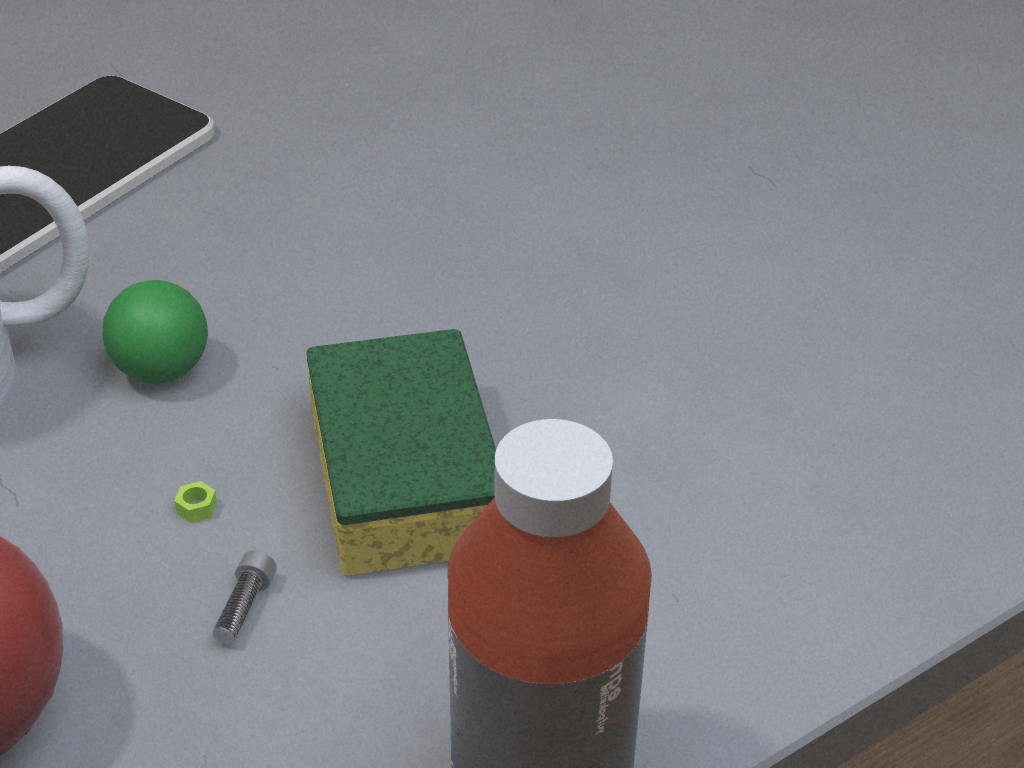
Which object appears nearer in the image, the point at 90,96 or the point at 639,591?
the point at 639,591

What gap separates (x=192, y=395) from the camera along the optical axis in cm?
65.1

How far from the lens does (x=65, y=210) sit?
2.031ft

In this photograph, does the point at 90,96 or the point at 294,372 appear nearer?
the point at 294,372

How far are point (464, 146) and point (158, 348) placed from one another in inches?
8.39

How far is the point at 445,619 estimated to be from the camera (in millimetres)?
567

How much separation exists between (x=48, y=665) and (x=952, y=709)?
1.08m

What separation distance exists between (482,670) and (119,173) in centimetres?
38.4

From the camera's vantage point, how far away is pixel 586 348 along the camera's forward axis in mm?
675

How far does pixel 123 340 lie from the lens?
2.070ft

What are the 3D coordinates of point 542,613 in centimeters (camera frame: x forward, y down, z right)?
(43.2, 5.9, 0.8)

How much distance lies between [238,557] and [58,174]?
24.7cm

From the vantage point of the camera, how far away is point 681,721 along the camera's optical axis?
1.759 ft

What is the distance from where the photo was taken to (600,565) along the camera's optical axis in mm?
434

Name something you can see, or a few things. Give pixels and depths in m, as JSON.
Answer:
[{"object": "ball", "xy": [154, 331], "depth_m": 0.629}, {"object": "sponge", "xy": [400, 447], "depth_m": 0.584}]

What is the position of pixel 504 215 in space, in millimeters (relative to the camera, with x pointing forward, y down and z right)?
(743, -74, -3)

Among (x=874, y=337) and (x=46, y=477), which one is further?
(x=874, y=337)

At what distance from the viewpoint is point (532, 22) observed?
87.3 centimetres
